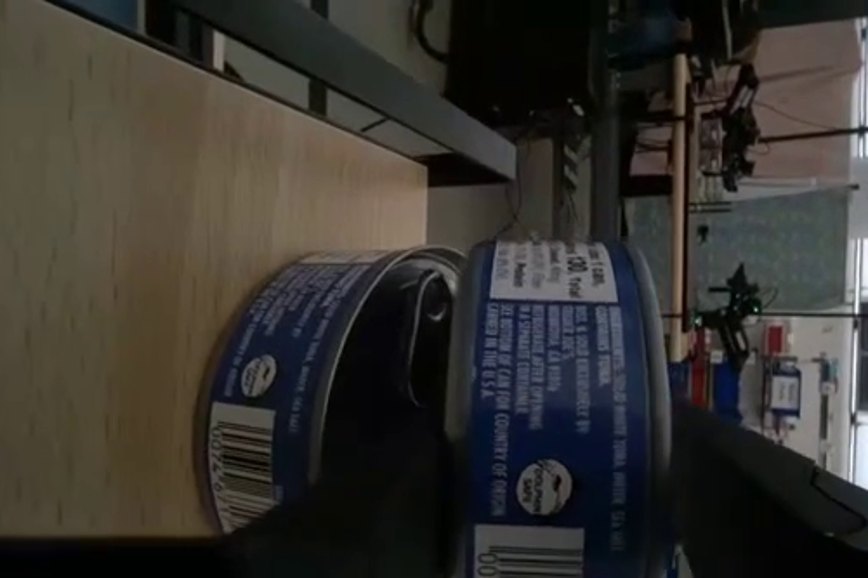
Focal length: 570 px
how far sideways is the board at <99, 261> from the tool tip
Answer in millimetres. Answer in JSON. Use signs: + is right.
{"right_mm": -79}
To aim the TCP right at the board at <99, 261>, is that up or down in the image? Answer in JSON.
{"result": "up"}
